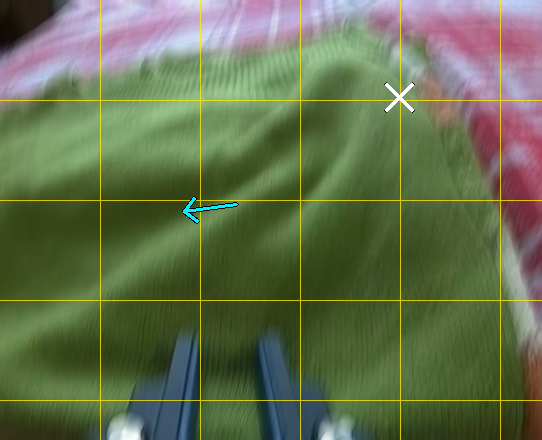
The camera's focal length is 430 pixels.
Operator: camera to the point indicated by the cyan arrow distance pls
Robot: 15.2 cm
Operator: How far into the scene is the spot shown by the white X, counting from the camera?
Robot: 16.2 cm
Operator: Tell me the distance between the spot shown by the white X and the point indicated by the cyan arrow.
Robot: 9.4 cm
